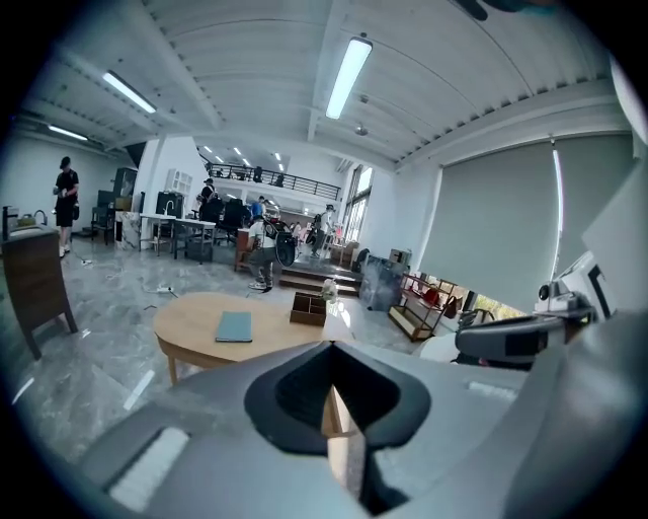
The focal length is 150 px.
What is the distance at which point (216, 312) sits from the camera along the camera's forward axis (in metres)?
0.66

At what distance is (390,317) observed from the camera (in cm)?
202.1

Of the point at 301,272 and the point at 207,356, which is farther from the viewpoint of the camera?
the point at 301,272

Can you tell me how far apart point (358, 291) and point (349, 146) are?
8.974ft

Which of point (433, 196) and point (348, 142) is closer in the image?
point (433, 196)

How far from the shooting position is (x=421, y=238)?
6.672 ft

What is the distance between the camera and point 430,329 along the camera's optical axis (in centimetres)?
150.1

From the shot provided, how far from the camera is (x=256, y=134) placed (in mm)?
2140

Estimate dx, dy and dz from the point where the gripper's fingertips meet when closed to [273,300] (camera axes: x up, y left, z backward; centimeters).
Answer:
(-40.8, 69.0, -172.5)

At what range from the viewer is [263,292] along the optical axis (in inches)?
77.95

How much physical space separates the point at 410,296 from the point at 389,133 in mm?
2471

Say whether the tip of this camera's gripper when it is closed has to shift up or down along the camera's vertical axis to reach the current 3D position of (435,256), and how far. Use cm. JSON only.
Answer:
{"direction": "up", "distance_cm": 15.2}

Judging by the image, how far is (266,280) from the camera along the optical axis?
2.09 m

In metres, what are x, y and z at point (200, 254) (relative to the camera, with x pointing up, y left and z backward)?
(0.168, 2.343, -2.340)

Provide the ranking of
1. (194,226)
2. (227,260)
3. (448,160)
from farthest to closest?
(227,260), (194,226), (448,160)

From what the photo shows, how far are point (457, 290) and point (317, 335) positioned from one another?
5.819 ft

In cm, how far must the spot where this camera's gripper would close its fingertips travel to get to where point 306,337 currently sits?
65.4

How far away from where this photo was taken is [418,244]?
2058 millimetres

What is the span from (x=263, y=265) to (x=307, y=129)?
2509mm

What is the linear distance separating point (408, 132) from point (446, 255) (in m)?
1.90

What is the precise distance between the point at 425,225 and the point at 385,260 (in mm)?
825

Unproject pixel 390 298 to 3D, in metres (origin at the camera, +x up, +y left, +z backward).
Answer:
(-0.519, -0.936, -2.173)

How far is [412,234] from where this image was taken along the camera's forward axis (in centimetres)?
220.5

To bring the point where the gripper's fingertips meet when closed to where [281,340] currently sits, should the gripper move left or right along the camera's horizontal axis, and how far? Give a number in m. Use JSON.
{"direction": "left", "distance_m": 0.211}

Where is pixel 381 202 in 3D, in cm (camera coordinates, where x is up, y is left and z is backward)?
(143.9, -123.6, -330.2)

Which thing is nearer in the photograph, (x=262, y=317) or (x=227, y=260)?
(x=262, y=317)

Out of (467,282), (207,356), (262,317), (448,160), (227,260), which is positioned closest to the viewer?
(207,356)
